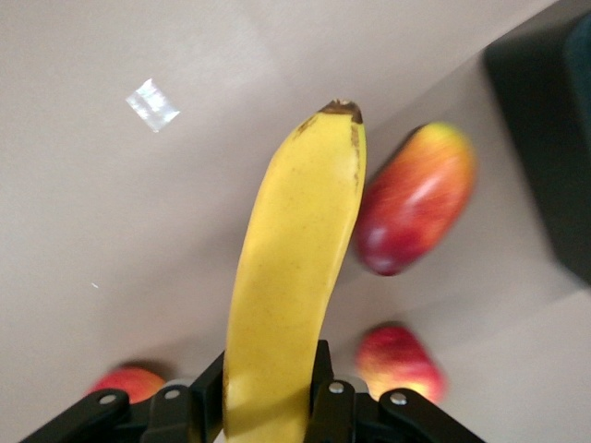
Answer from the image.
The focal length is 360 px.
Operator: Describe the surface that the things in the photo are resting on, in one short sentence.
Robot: They are resting on a plain, light grey surface.
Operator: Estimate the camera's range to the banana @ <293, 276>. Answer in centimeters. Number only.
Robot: 11.4
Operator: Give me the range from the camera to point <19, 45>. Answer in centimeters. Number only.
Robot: 23.8
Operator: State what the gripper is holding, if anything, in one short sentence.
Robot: The gripper is holding a yellow banana.
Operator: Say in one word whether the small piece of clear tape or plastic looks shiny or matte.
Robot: Shiny
